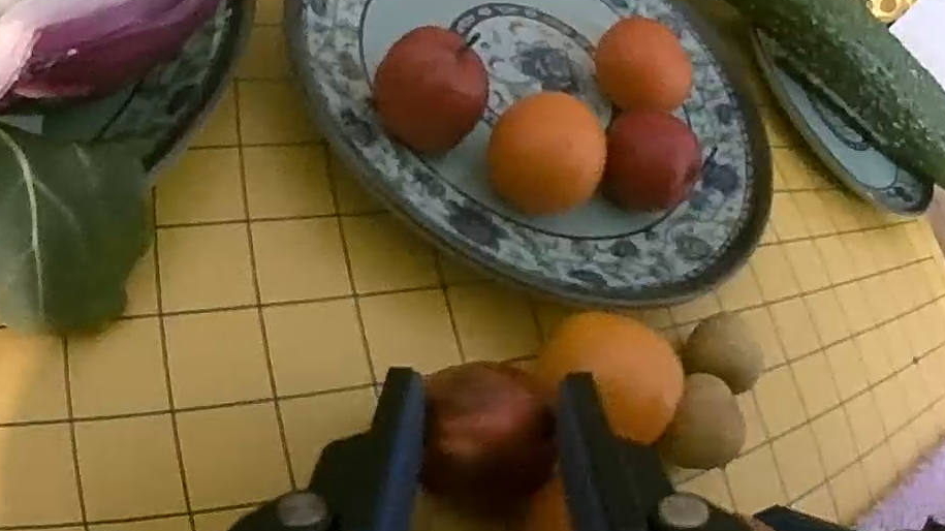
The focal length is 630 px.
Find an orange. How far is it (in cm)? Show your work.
Position in the image: (546, 153)
Endpoints: (546, 92), (546, 214)
Size in the image = 214 − 92 = 122 px
Actual size ≈ 3.2 cm
Depth = focal length × actual size ÷ size in the image = 630 × 3.2 ÷ 122 = 16.5 cm
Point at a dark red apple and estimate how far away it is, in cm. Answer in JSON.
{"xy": [489, 437], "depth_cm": 11.8}
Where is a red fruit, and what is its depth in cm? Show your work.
Position in the image: (432, 83)
Endpoints: (391, 134), (469, 44)
Size in the image = √((469 − 391)² + (134 − 44)²) = 119 px
Actual size ≈ 3.1 cm
Depth = focal length × actual size ÷ size in the image = 630 × 3.1 ÷ 119 = 16.4 cm
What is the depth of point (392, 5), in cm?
19.8
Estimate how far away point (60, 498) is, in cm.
10.3
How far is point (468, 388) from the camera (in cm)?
12.5
